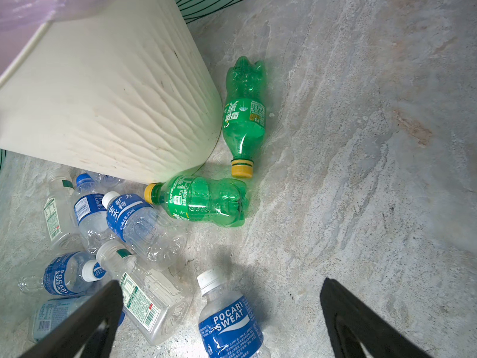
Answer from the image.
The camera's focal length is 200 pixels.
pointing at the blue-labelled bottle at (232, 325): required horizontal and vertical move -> right: 14 mm, down: 135 mm
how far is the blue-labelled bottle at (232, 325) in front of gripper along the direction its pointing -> 59 mm
